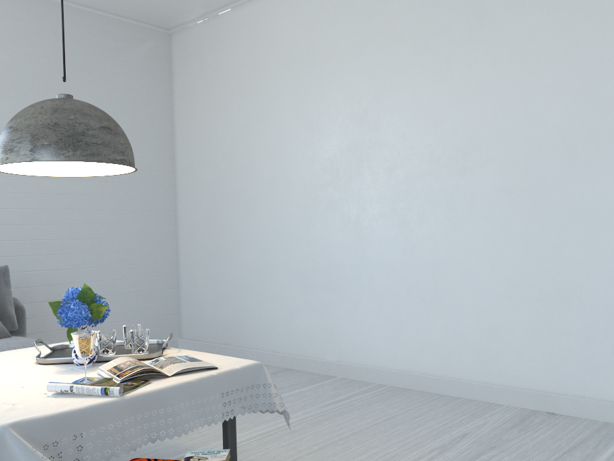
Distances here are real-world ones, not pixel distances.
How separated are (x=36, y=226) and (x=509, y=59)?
14.5 ft

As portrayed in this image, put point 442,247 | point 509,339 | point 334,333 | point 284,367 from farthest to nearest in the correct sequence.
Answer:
point 284,367
point 334,333
point 442,247
point 509,339

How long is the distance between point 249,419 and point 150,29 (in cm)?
462

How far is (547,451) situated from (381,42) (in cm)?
335

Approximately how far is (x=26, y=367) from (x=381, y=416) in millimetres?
2410

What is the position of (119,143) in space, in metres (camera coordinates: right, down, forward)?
(-0.80, -0.37, 2.55)

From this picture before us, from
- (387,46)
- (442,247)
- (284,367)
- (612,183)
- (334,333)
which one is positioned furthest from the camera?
(284,367)

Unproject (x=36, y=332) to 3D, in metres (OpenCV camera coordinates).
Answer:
(-2.57, 0.97, 5.66)

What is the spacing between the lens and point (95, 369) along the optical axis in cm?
260

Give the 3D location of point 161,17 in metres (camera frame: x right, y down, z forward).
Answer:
(-1.57, -2.30, 6.49)

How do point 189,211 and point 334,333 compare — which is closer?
point 334,333

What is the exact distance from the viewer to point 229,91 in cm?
629

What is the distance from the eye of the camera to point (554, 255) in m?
4.15

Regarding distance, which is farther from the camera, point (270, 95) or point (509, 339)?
point (270, 95)

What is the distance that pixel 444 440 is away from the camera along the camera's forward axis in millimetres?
3646

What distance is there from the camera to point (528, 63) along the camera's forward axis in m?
4.26

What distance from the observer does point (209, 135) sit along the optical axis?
21.3ft

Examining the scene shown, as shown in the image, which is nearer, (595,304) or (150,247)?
(595,304)

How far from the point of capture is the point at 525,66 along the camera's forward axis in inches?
168

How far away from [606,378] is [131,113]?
5.16 meters

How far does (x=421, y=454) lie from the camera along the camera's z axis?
3.42 m

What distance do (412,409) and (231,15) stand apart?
4299 millimetres

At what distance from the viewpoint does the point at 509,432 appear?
3754mm
